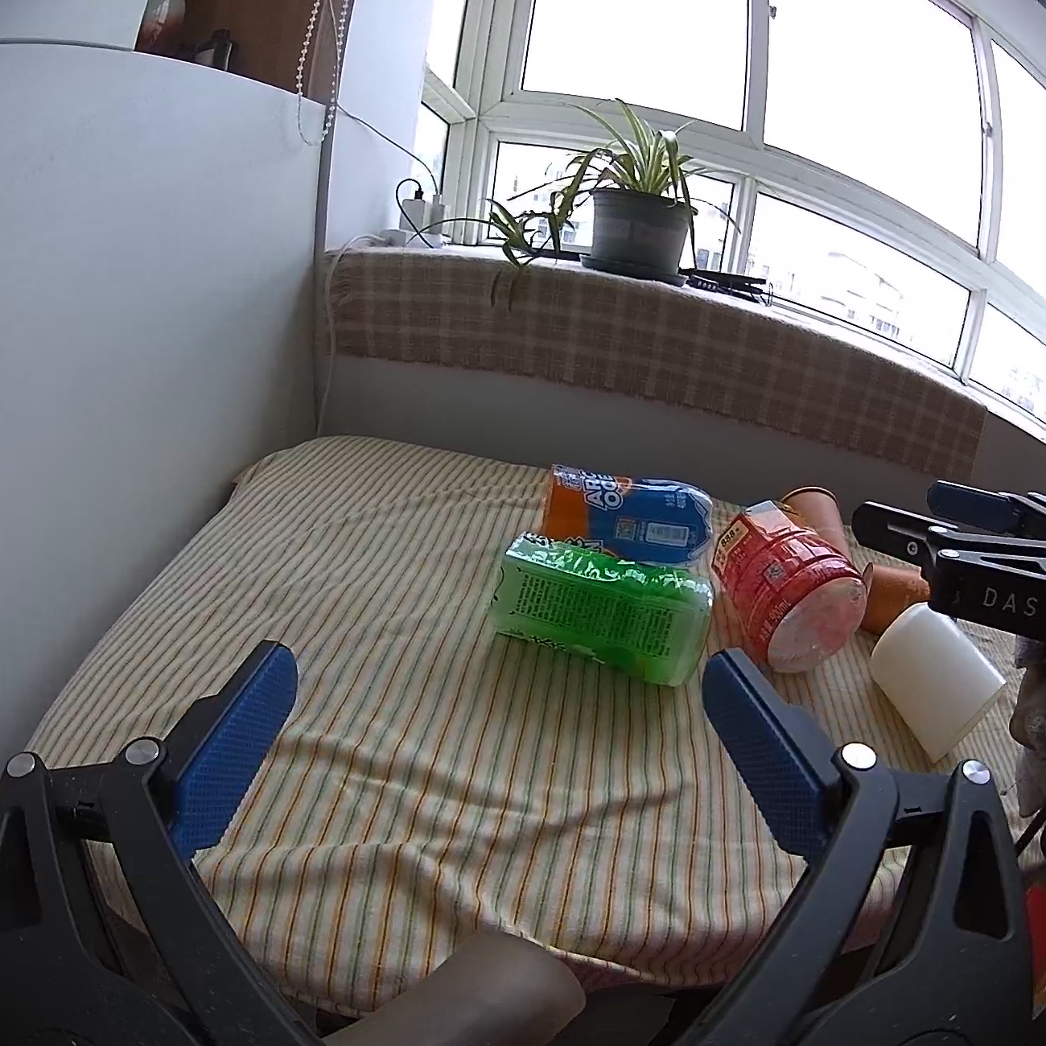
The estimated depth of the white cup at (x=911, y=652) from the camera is 226 mm.
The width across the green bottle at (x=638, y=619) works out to 55 mm.
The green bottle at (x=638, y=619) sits 242 mm from the camera.
